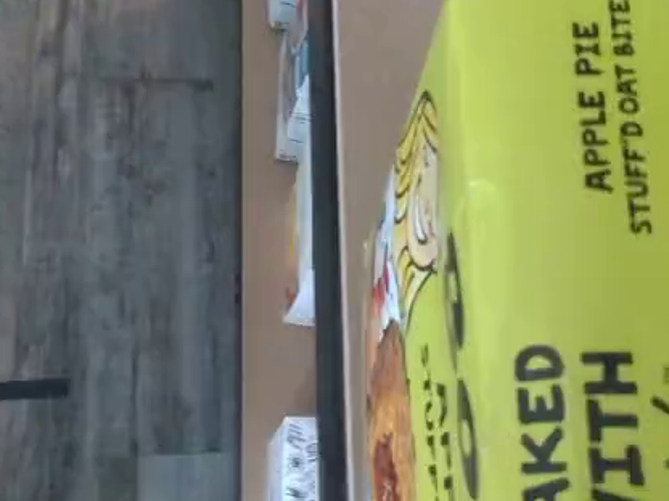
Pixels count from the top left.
is the camera less than 40 inches away from the spot at column 291, row 434
Answer yes or no.
yes
Range to the spot at column 116, row 321?
40.9 inches
distance from the spot at column 116, row 321 to the spot at column 291, row 434?
13.3 inches
How far does the spot at column 182, row 432 lie from the point of view of this shot?
39.9 inches
Range to the spot at column 82, row 222?
42.0 inches
What's the spatial distance between the spot at column 182, row 432 and the spot at column 139, row 24?
18.9 inches
